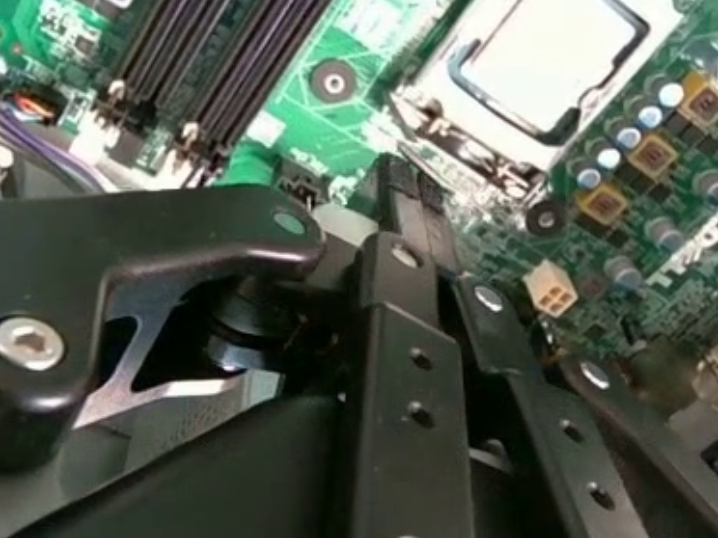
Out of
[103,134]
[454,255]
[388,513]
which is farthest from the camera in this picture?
[103,134]

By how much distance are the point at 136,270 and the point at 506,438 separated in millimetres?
51

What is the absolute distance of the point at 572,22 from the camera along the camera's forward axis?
0.18 metres

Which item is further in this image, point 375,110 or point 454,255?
point 375,110

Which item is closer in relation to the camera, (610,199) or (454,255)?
(454,255)

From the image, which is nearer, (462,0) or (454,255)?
(454,255)

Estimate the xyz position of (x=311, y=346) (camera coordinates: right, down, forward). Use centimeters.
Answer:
(-0.7, 1.2, 11.5)

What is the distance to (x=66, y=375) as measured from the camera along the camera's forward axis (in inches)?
2.74

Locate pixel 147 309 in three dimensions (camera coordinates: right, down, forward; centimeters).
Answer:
(-2.6, 0.5, 9.5)

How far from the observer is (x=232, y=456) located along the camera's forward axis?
0.07 metres

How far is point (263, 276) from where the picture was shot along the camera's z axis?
0.354ft

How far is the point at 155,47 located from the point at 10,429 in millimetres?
136

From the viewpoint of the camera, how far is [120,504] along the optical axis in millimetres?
65

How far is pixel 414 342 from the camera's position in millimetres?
98

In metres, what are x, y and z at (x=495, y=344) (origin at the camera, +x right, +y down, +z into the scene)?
(0.021, 0.012, 0.117)

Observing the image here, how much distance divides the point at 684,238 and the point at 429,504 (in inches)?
7.29

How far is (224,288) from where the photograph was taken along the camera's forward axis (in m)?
0.11

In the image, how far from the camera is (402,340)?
97mm

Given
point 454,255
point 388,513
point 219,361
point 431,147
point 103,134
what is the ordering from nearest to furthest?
point 388,513 → point 219,361 → point 454,255 → point 103,134 → point 431,147

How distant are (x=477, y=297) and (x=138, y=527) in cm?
7.7

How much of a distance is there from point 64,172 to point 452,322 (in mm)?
124

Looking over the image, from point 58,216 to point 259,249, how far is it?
0.03m

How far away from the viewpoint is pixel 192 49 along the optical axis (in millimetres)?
184
